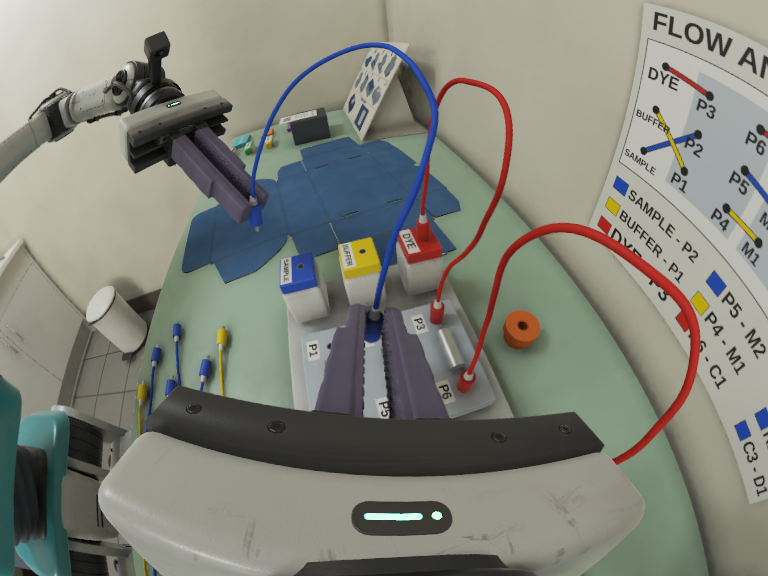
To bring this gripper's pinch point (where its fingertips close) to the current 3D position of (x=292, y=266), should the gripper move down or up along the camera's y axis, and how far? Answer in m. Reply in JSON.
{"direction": "up", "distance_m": 0.046}

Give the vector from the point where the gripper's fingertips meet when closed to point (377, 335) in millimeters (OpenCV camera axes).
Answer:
(3, 10, 2)

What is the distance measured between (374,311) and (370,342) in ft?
0.100

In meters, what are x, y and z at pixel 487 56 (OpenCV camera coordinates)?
(0.190, -0.426, 0.399)

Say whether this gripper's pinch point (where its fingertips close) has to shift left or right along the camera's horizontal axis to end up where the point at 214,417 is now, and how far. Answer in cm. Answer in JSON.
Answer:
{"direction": "left", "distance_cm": 3.6}

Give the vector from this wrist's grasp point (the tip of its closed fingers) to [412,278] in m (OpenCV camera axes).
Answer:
(0.038, -0.034, 0.108)

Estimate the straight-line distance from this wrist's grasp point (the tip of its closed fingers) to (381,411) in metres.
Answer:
0.088

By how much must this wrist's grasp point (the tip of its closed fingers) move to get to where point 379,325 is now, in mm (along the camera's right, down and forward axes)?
(4, 2, -6)

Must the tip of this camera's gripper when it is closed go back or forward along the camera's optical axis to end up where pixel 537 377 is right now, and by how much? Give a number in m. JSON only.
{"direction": "forward", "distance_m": 0.081}

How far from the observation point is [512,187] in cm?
49.0

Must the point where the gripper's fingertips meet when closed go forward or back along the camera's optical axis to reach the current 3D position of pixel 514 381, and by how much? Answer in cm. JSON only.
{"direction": "forward", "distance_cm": 8.2}

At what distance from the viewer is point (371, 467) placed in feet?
0.185

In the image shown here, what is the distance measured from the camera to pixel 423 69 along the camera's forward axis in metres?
0.679

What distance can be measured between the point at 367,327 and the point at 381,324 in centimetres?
1.0

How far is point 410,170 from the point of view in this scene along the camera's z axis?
0.595 meters

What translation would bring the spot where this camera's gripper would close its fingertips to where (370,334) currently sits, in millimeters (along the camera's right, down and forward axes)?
(-2, 9, 0)

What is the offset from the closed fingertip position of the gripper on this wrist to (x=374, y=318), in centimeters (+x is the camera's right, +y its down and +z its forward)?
(0.1, -0.3, -0.8)

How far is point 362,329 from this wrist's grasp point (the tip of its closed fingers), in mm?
47

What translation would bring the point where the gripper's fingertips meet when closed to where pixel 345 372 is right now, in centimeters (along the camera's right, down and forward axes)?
(-0.8, 1.0, -9.3)
